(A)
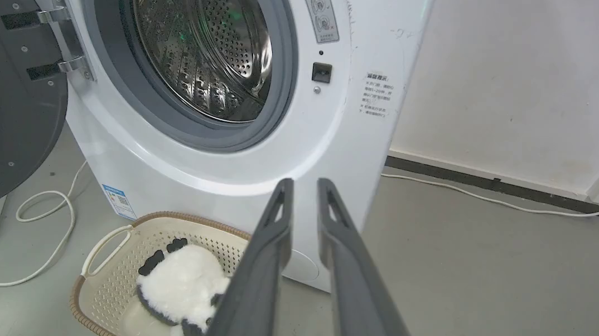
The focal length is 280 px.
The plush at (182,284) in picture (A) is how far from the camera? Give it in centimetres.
48.3 centimeters or so.

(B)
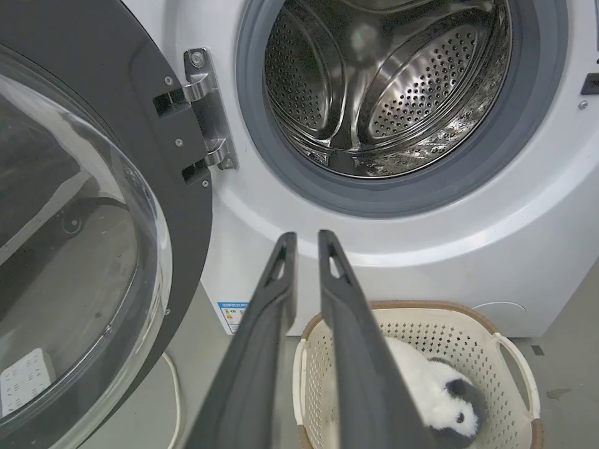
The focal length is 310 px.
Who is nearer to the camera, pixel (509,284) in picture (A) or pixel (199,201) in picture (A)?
It looks like pixel (199,201) in picture (A) is nearer.

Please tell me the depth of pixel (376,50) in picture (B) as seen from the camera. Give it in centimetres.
It's about 61.9 centimeters away.

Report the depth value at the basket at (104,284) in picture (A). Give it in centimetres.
Looks like 48.8 centimeters.

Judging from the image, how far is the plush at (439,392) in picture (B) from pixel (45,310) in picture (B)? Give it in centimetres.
That's roughly 49.5 centimeters.

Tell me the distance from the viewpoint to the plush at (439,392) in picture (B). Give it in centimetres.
Around 43.8 centimeters.

